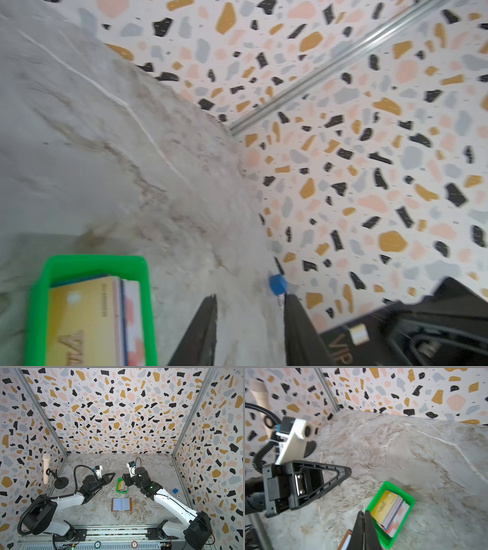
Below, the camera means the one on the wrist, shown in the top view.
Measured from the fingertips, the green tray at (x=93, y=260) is 182 mm away.
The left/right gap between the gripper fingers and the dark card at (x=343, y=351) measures 52 mm right.
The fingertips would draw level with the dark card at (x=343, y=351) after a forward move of 17 mm.
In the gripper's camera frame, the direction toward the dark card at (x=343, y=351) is down.
